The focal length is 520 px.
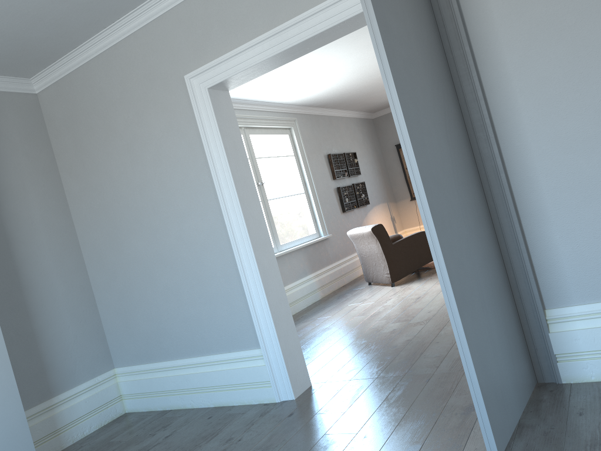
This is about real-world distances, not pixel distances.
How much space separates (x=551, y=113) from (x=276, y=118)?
5.09m

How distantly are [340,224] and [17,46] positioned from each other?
5.42 m

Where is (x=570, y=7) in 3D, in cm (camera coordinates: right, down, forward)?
(119, -95, 230)

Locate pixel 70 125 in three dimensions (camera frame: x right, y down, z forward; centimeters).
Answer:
(-179, -75, 405)

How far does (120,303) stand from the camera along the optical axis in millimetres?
4057

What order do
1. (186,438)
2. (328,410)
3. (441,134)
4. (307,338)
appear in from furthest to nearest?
(307,338), (186,438), (328,410), (441,134)

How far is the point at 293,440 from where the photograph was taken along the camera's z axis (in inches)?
107

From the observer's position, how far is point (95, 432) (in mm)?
3835

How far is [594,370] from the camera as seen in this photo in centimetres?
242

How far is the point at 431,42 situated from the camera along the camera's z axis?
2.46 m

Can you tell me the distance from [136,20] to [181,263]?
1.68m

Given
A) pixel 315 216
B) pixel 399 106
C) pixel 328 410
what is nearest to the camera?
pixel 399 106

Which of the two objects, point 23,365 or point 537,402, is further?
point 23,365

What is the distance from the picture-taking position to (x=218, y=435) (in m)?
3.09

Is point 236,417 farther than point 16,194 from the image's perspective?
No

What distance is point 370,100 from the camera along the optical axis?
884 cm

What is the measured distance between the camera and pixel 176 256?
3687mm

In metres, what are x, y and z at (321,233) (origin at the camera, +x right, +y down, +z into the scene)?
(0.30, 0.16, 7.57)

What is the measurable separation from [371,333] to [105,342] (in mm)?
2187

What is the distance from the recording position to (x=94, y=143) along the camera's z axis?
3.94m

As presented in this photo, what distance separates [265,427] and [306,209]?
4842 millimetres

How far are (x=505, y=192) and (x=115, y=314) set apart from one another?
9.99ft

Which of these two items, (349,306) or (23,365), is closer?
(23,365)
